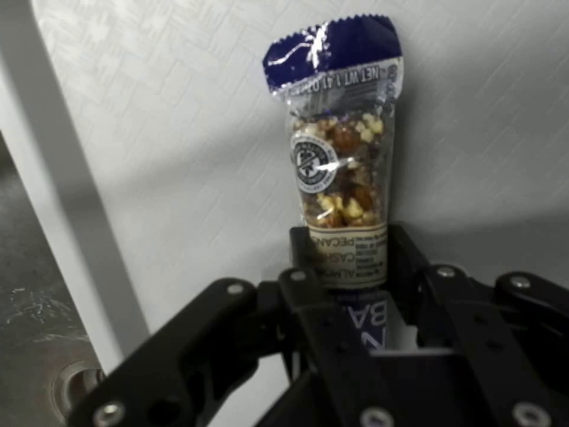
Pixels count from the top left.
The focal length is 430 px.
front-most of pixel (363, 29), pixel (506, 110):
pixel (363, 29)
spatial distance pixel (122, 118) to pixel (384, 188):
4.1 inches
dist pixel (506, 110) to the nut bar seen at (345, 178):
2.6 inches
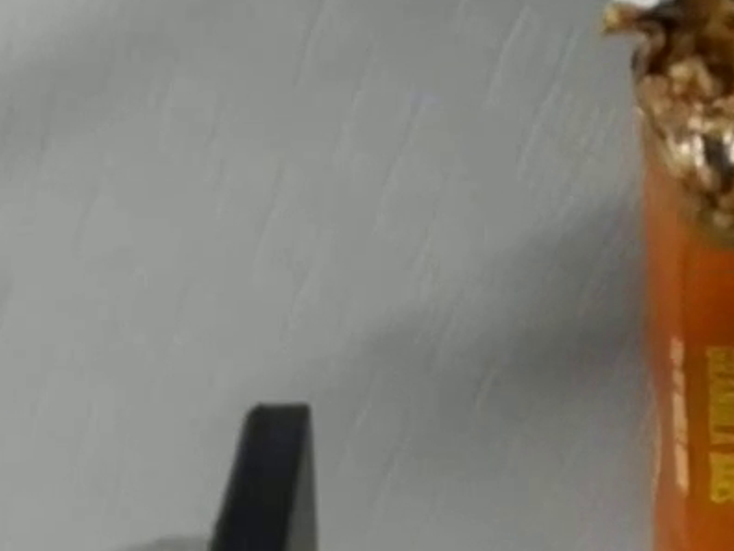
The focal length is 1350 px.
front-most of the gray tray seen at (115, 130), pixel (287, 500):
pixel (287, 500)
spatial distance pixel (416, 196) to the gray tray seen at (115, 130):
1.7 inches
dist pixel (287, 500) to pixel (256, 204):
2.8 inches
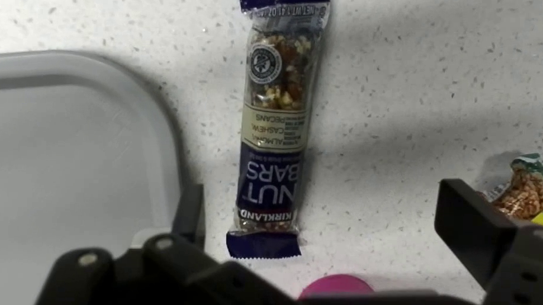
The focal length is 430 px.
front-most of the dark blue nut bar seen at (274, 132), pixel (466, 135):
the dark blue nut bar seen at (274, 132)
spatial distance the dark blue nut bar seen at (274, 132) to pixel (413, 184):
4.0 inches
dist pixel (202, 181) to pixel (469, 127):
6.3 inches
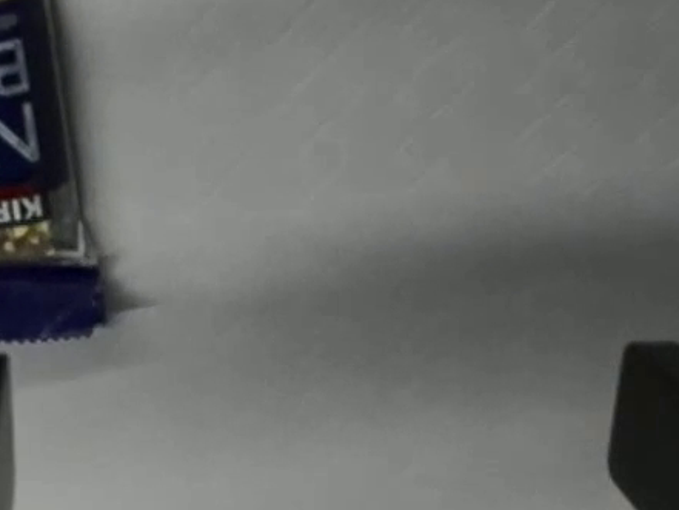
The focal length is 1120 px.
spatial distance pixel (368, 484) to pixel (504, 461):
1.2 inches
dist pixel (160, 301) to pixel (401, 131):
2.4 inches
